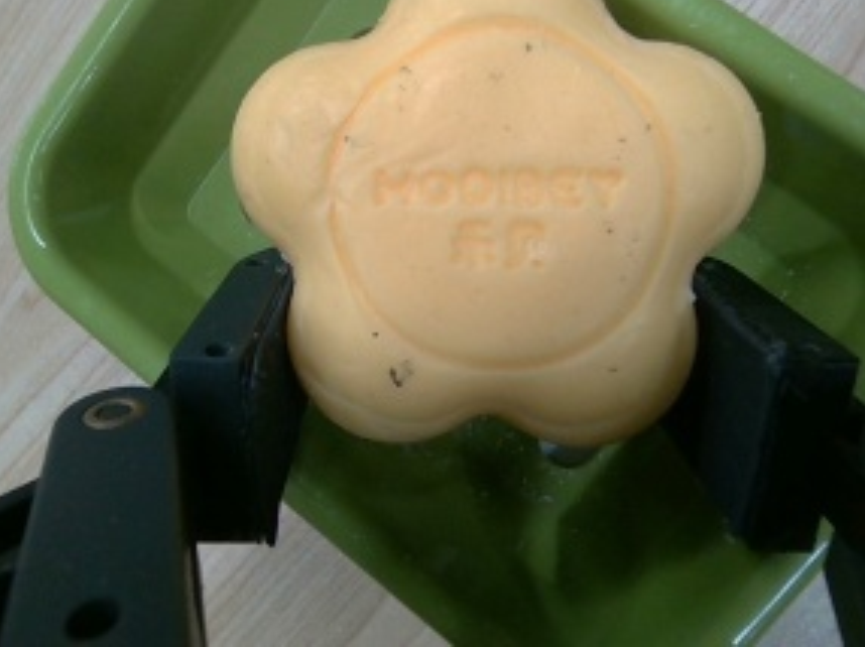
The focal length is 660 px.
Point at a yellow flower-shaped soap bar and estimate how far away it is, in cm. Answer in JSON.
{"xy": [497, 155], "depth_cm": 6.3}
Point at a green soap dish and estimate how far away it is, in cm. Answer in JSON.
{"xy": [536, 554], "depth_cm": 10.6}
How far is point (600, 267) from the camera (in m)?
0.064
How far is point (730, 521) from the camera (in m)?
0.072
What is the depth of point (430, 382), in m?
0.066
